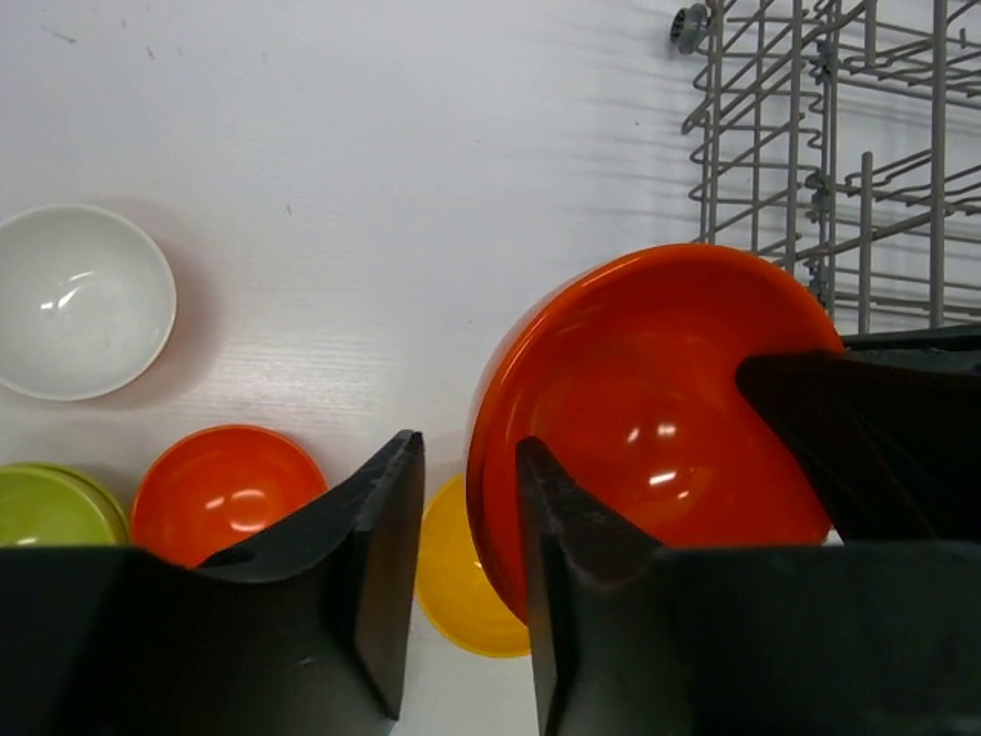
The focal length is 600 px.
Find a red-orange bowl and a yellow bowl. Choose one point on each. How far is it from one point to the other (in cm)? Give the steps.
Red-orange bowl: at (230, 479), depth ≈ 37.4 cm
Yellow bowl: at (462, 604), depth ≈ 39.3 cm
Offset in the image plane ≈ 16.7 cm
Depth offset = 39.3 − 37.4 = 1.9 cm
Distance = √(offset in the image plane² + depth offset²) = √(16.7² + 1.9²) = 16.8 cm
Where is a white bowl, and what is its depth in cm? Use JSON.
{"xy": [86, 282], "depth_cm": 38.4}
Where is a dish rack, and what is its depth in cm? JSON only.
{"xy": [836, 121], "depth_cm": 44.2}
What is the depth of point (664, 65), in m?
0.483
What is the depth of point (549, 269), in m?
0.453
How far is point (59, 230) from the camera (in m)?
0.358
